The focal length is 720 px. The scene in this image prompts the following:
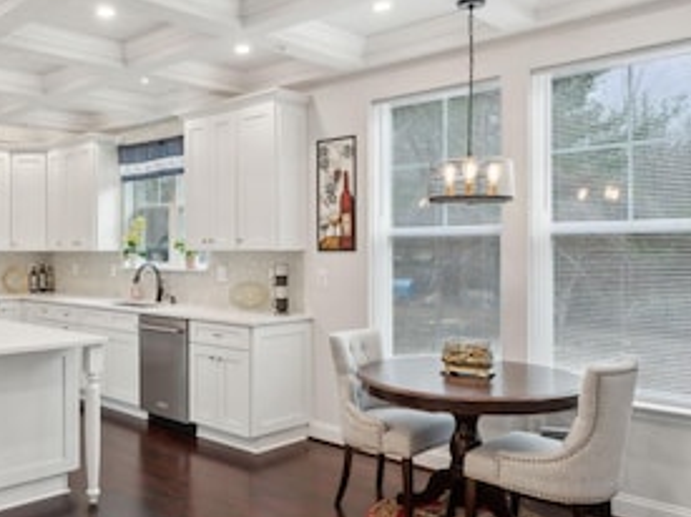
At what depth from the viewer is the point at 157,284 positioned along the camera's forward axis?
253 inches

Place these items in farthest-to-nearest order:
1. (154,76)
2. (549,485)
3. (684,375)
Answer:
(154,76), (684,375), (549,485)

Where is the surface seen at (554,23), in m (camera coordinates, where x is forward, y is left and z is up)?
(4.24, -1.08, 1.29)

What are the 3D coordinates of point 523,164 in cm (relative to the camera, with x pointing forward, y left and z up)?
(442, -96, 54)

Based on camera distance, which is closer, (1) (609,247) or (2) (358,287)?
(1) (609,247)

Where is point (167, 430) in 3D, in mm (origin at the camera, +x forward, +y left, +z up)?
(5340, 1380, -1318)

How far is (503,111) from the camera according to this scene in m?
4.49

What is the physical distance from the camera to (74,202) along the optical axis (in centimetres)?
678

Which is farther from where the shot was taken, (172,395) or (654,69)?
(172,395)

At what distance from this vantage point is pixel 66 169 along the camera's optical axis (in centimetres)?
685

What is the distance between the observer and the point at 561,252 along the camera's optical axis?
4404 millimetres

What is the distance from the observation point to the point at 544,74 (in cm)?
439

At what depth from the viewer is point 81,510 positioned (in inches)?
141

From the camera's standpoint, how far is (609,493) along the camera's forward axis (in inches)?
128

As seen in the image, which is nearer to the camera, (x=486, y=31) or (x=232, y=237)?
(x=486, y=31)

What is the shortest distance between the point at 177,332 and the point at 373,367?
194 centimetres

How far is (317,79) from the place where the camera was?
522 centimetres

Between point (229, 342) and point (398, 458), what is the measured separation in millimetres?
1740

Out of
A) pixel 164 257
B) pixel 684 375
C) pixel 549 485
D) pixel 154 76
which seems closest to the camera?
pixel 549 485

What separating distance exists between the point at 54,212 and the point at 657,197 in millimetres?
5360

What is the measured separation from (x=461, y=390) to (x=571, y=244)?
1417mm

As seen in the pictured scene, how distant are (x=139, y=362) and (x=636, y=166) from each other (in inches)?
143

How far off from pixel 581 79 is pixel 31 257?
5765 mm
